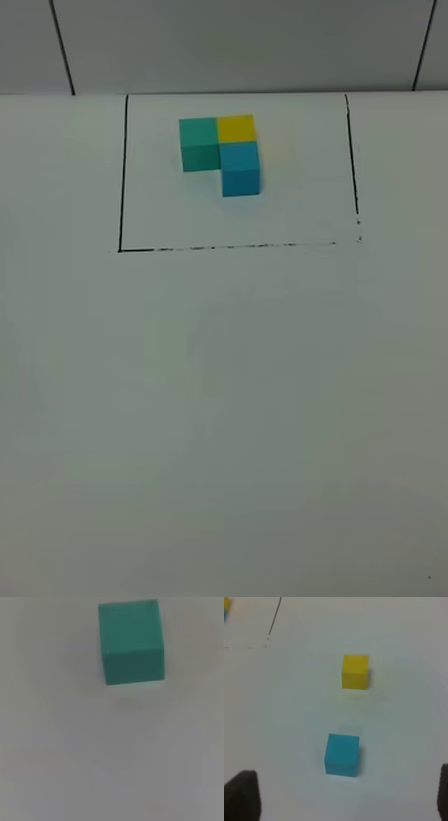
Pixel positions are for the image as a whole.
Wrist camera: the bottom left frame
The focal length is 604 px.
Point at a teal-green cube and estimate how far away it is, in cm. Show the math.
Location: (132, 641)
Edge pixels: (128, 601), (135, 682)
Apparent span = sqrt((135 - 128)^2 + (682 - 601)^2) = 81 px
True span: about 5.5 cm
Depth = focal length * true span / apparent span = 604 * 5.5 / 81 = 41.0 cm
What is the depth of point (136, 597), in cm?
45.1
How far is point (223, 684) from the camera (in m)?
0.403
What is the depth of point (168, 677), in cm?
40.9
